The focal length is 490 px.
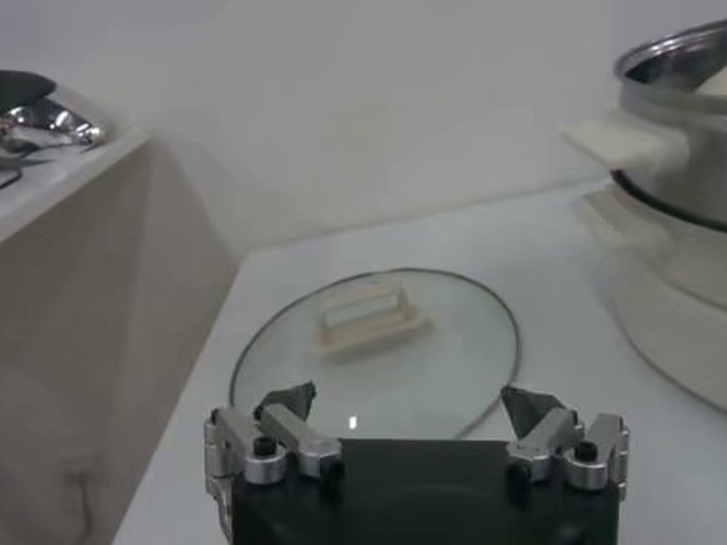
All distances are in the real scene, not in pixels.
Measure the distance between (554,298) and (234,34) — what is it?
48.0 centimetres

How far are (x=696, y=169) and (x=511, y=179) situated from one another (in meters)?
0.425

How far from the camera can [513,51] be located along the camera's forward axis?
592 millimetres

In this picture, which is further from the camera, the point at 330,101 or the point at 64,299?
the point at 64,299

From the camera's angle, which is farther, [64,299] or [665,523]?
[64,299]

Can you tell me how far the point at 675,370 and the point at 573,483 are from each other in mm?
267

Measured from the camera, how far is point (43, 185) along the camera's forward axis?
0.477m

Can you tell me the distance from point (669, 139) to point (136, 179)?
2.139ft

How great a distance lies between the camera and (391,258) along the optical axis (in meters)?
0.623

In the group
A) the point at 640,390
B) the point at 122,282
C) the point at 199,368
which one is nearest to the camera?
the point at 640,390

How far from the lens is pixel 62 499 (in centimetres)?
107.2

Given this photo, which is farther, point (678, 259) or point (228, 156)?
point (228, 156)

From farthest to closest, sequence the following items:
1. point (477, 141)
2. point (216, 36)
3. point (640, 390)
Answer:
point (477, 141)
point (216, 36)
point (640, 390)

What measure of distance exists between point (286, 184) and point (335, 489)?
59.3 cm

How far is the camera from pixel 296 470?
0.486 ft

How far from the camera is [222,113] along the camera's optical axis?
644 mm

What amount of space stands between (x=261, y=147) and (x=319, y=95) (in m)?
0.106

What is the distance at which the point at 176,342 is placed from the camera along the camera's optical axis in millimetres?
842

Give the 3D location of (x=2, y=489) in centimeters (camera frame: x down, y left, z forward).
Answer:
(45.2, 75.2, 105.4)

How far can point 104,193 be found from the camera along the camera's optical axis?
0.705 m

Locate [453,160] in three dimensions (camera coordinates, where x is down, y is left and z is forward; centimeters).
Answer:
(-15.4, -12.6, 66.8)

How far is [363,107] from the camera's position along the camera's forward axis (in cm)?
63.5

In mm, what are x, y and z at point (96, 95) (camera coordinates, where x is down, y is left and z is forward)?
(-224, 337, 636)
